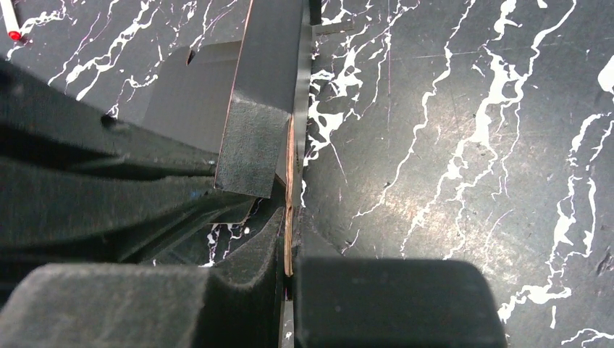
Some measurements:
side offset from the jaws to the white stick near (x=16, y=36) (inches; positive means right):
-12
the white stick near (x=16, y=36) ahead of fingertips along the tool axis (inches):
10
